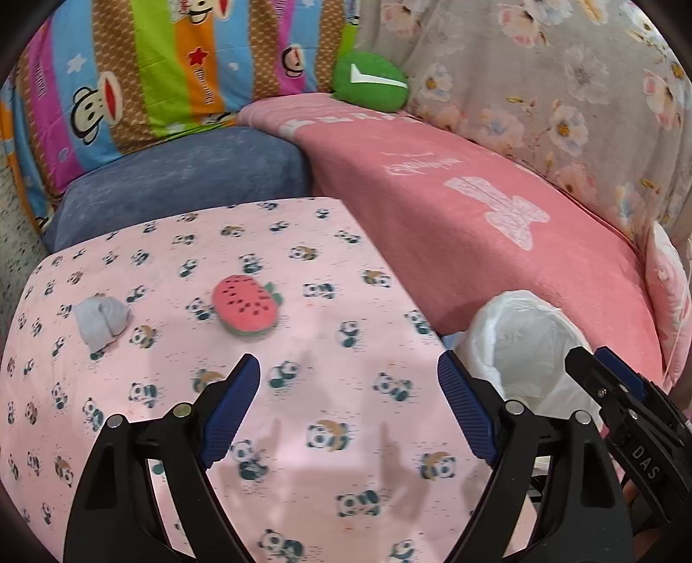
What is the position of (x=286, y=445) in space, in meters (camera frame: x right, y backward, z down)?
(-0.051, -0.187, 0.136)

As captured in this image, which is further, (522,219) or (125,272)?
(522,219)

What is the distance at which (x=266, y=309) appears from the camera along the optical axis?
251 mm

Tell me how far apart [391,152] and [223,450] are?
0.633 m

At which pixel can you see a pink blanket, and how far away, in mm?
[476,208], 432 mm

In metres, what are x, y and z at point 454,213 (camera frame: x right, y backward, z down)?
(0.188, -0.426, -0.118)

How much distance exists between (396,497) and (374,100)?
4.184 feet

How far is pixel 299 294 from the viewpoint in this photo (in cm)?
30.4

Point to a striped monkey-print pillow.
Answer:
(152, 74)

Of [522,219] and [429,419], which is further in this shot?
[522,219]

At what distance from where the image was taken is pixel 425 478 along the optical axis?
17.7 cm

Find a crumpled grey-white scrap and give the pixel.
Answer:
[102, 324]

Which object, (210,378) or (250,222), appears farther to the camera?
(250,222)

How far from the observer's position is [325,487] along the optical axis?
166mm

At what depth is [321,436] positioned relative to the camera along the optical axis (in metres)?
0.198

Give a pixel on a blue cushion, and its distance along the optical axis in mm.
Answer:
(182, 182), 500 mm

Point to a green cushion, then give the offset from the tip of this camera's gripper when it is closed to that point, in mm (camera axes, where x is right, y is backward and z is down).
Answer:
(370, 82), offset (104, -803, -908)

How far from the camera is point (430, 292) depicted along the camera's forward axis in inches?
20.04

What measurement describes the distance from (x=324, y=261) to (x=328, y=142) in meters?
0.406

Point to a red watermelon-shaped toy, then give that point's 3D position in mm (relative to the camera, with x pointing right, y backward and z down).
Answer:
(247, 309), at (-95, -241, 26)

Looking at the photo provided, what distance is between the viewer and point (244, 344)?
248 millimetres

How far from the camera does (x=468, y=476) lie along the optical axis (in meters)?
0.177

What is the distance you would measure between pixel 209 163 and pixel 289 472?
0.680 metres
